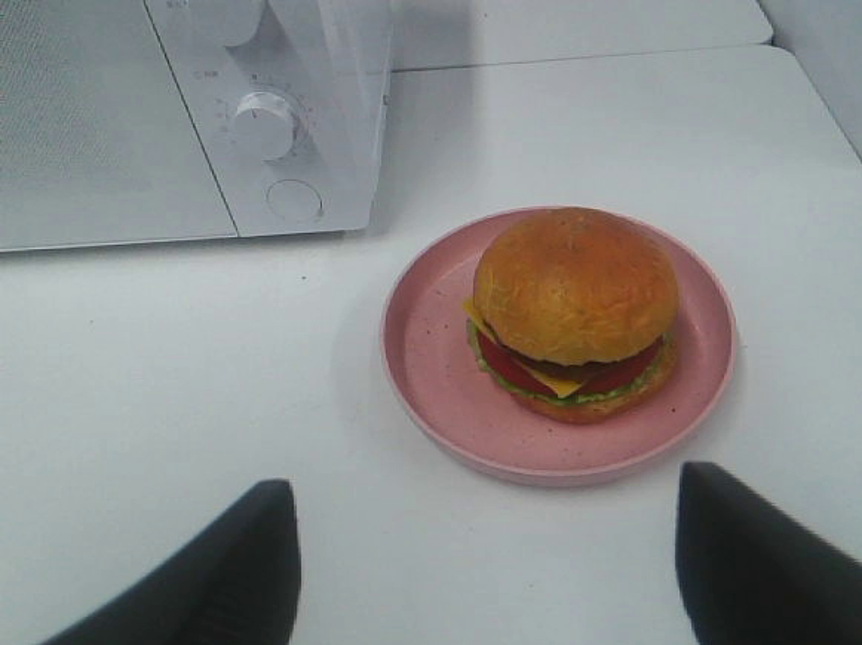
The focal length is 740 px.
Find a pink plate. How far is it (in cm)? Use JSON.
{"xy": [453, 401], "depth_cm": 42.7}
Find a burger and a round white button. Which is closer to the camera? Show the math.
Burger: at (571, 307), depth ≈ 34.6 cm
Round white button: at (294, 200), depth ≈ 49.4 cm
Compare the depths: 34.6 < 49.4
Answer: burger
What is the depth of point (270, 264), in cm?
52.7
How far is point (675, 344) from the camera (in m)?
0.437
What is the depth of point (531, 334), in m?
0.354
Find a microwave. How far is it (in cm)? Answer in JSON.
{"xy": [163, 119], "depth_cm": 44.6}
